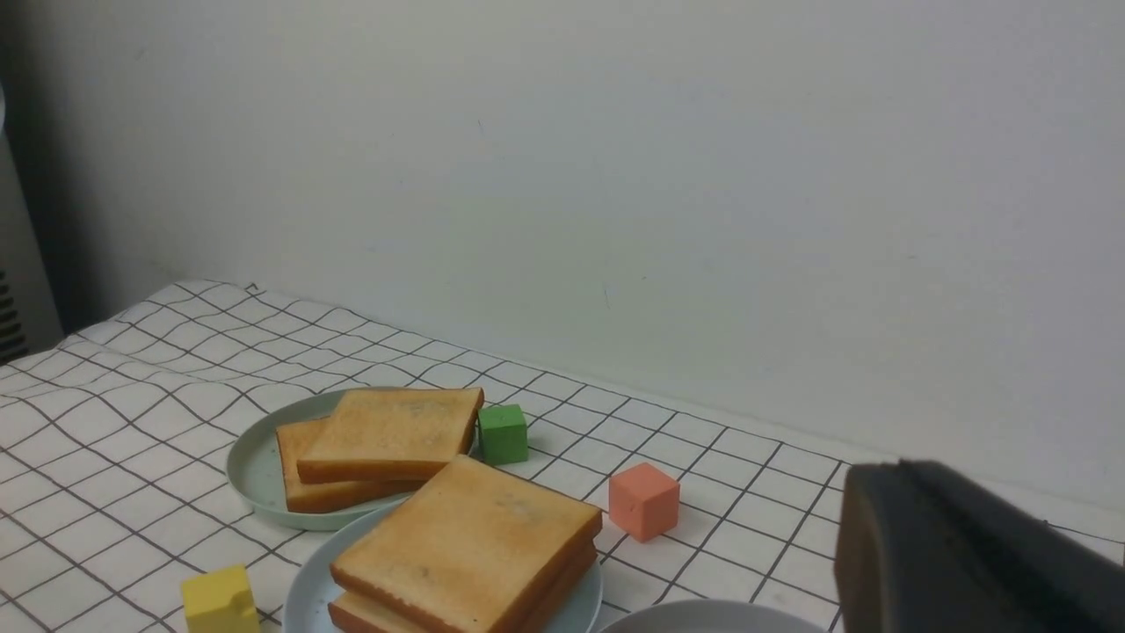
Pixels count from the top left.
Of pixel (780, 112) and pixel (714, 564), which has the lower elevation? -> pixel (714, 564)
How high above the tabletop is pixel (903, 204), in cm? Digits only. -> 21
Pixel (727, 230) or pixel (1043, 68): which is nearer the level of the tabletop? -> pixel (727, 230)
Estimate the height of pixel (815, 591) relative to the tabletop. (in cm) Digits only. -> 0
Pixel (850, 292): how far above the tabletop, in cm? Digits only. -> 13
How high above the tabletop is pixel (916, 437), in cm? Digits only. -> 2
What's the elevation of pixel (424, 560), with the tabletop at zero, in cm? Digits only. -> 5
